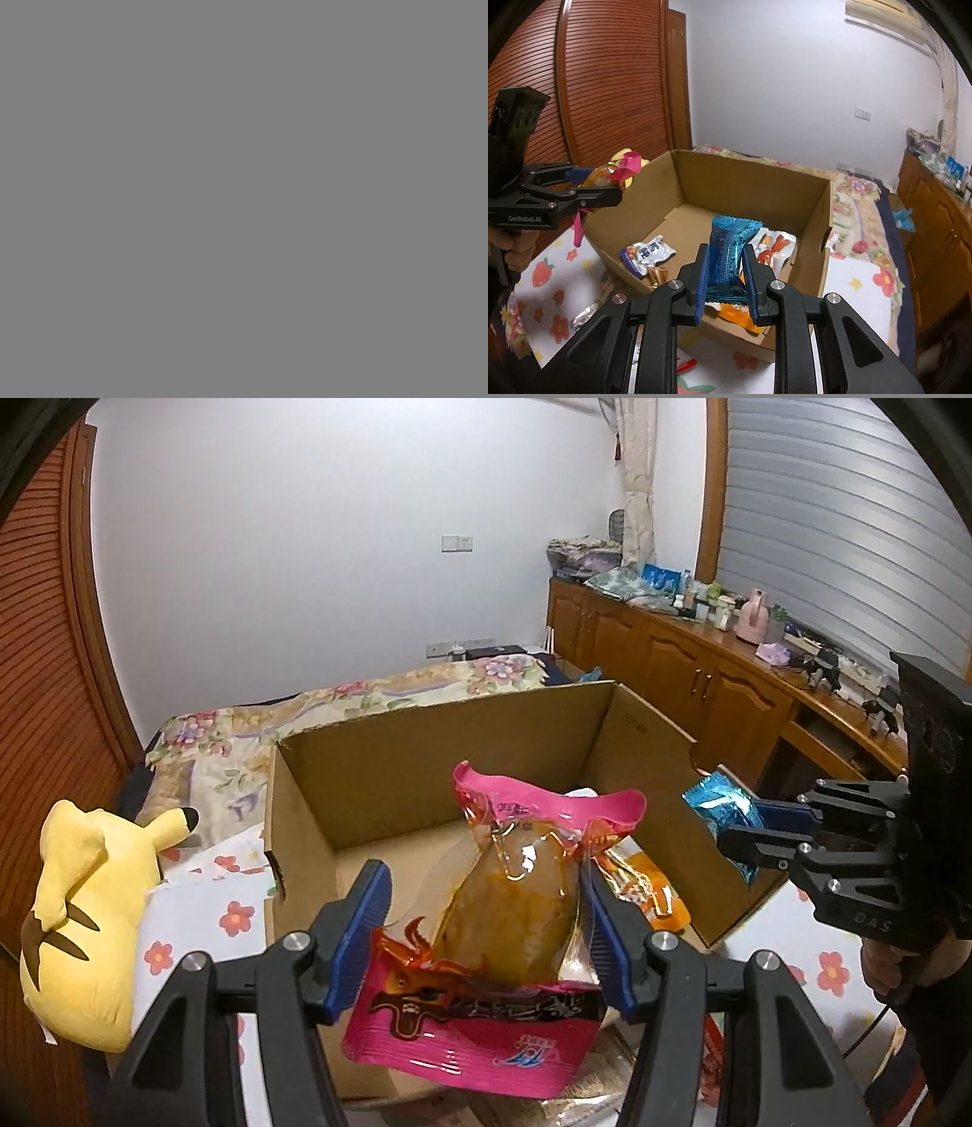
Please tell me the depth of the white packet at (x=648, y=252) as seen from the camera. I need it in centimeters. Round it. Just the number. -> 28
Work out how far the spot at (x=728, y=270) is from the camera's viewpoint. I need it in centimeters. Round it. Just the number. -> 10
What's the distance from my viewpoint to the spot at (x=684, y=296) (centimeters)? Round it. Just the number. -> 7
Tell me the distance from the camera to the open cardboard box at (x=748, y=179). I need it in centimeters. Round it. Just the number. -> 31
Tell me the distance from the camera to the blue foil snack packet at (x=730, y=254). I need it in centimeters. Round it. Just the number. -> 11
The spot at (x=685, y=104) is how far from the camera (centimeters)? Round it. Just the number. -> 199
camera to the spot at (x=778, y=157) distance pls
I need it in centimeters. Round it. Just the number. -> 200
